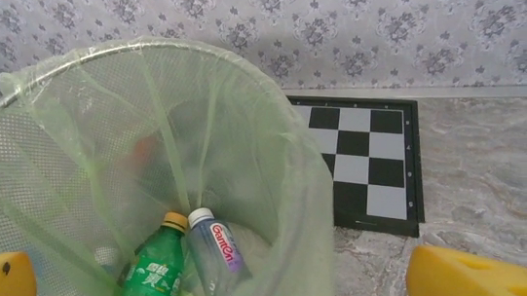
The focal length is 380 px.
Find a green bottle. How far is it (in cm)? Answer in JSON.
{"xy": [151, 289], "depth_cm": 40.9}
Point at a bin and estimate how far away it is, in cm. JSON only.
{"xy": [105, 137], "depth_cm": 37.0}
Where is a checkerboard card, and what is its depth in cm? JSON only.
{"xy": [367, 137], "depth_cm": 49.1}
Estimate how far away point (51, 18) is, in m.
0.648
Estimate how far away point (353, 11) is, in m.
0.525
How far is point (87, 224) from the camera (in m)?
0.400
